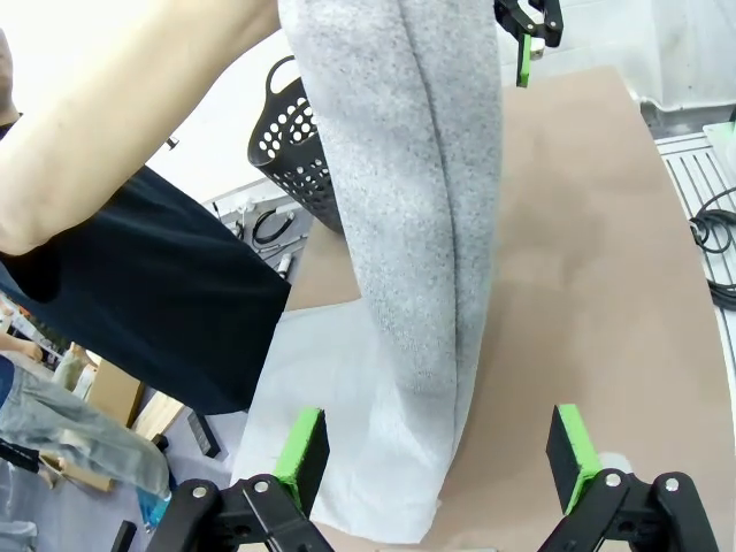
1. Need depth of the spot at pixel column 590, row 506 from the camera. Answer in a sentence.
The camera sees the spot at pixel column 590, row 506 at a depth of 83 mm.
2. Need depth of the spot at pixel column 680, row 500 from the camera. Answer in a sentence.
The camera sees the spot at pixel column 680, row 500 at a depth of 75 mm.
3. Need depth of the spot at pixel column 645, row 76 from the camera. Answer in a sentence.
The camera sees the spot at pixel column 645, row 76 at a depth of 1358 mm.
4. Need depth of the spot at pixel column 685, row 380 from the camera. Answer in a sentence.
The camera sees the spot at pixel column 685, row 380 at a depth of 308 mm.
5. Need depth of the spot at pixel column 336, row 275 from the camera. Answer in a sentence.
The camera sees the spot at pixel column 336, row 275 at a depth of 633 mm.
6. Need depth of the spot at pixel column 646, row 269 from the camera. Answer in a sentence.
The camera sees the spot at pixel column 646, row 269 at a depth of 390 mm.
